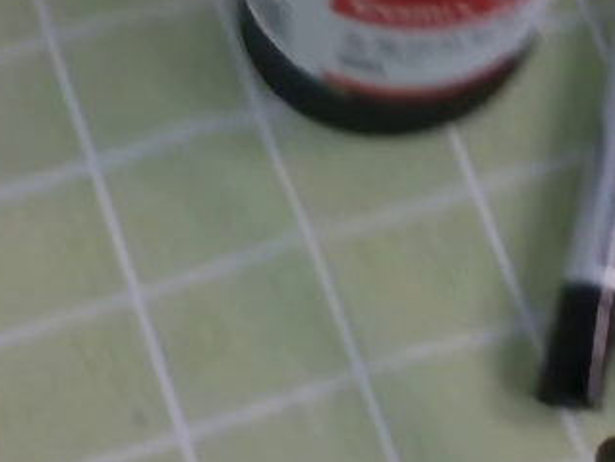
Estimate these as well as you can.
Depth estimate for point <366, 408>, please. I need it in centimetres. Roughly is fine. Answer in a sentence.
In this image, the depth of point <366, 408> is roughly 29 cm.

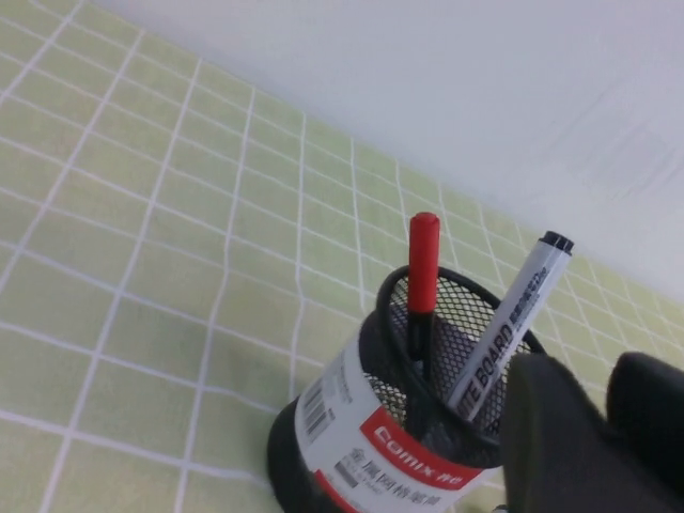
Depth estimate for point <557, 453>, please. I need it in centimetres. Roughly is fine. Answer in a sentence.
In this image, the depth of point <557, 453> is roughly 8 cm.

